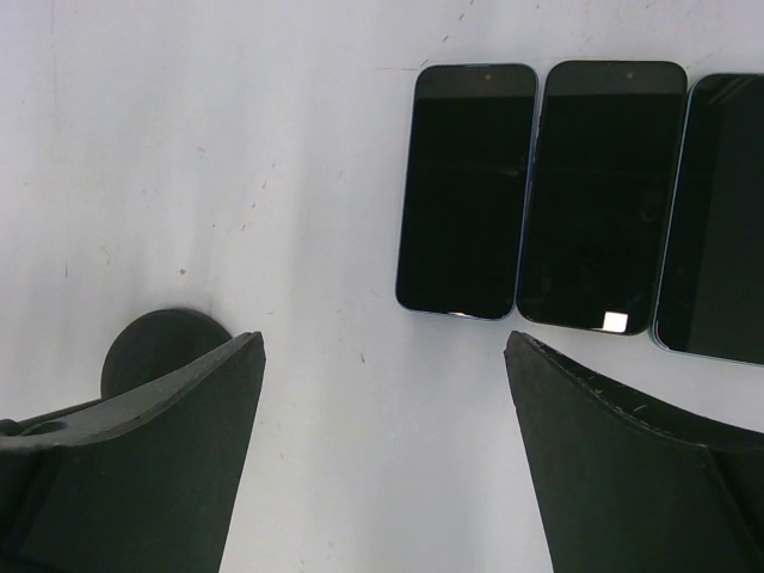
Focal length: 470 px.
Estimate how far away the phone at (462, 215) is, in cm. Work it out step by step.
Physical size: about 14.6 cm
Endpoints: (452, 315), (478, 65)
Size in pixels = sqrt((478 - 452)^2 + (315 - 65)^2) = 251 px
Distance from the camera = focal length * physical size / size in pixels = 470 * 14.6 / 251 = 27.3 cm
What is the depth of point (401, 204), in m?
0.287
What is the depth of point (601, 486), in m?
0.084
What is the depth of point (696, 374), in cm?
24.5
